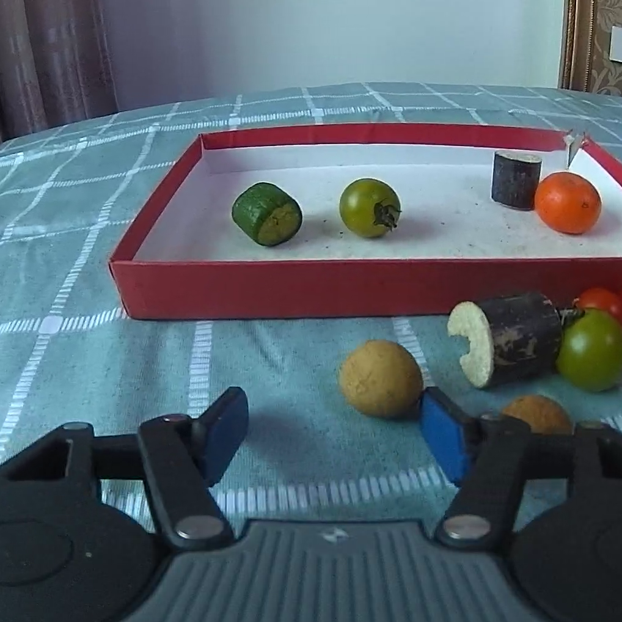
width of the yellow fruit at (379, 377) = 2.8 cm
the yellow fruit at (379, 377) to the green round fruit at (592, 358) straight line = 8.5 cm
